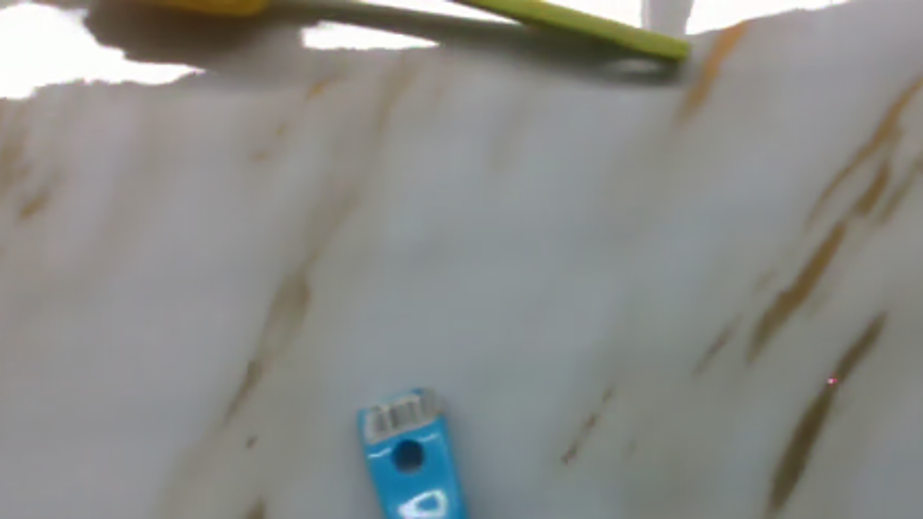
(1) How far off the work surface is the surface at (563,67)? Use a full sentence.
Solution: The surface at (563,67) is 0.0 cm above the work surface.
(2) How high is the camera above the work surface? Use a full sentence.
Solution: The lens's height over the work surface is 28.9 cm.
